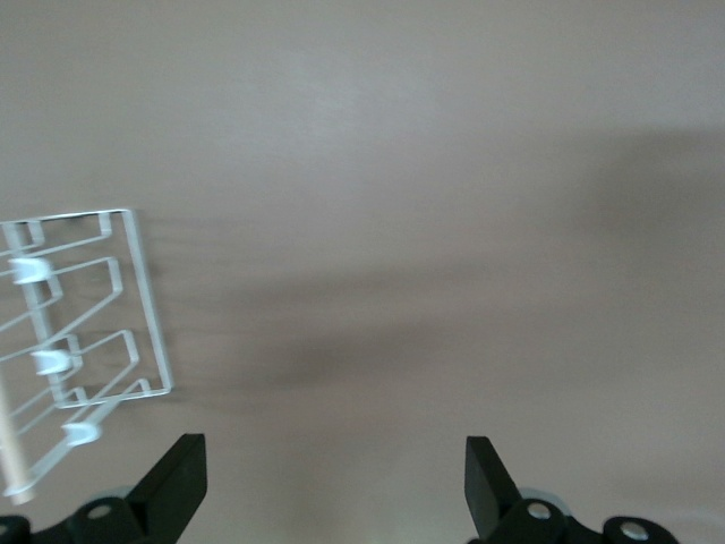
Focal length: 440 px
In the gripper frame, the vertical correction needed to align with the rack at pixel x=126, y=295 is 0.9 centimeters up.
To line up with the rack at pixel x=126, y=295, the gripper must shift left.
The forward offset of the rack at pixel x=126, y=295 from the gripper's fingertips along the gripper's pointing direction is 35.5 centimeters.
